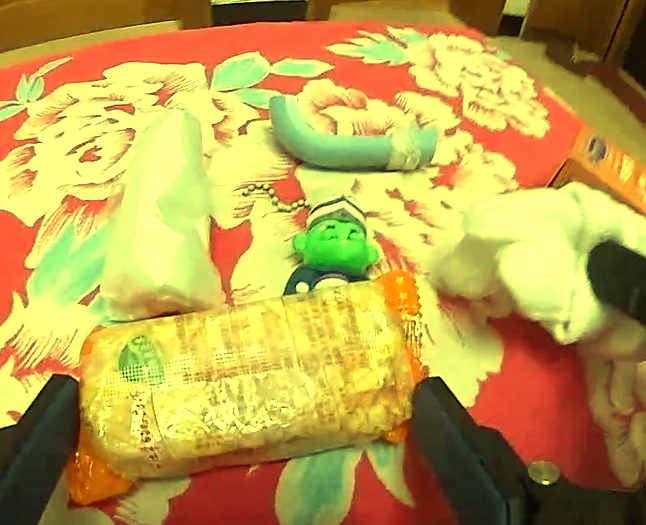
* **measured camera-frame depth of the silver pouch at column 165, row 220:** 12.3 cm
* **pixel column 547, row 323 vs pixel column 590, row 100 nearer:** pixel column 547, row 323
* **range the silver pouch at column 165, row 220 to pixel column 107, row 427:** 6.0 cm
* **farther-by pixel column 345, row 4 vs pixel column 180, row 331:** 165.0 cm
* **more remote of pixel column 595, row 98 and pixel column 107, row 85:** pixel column 595, row 98
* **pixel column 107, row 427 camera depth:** 9.4 cm
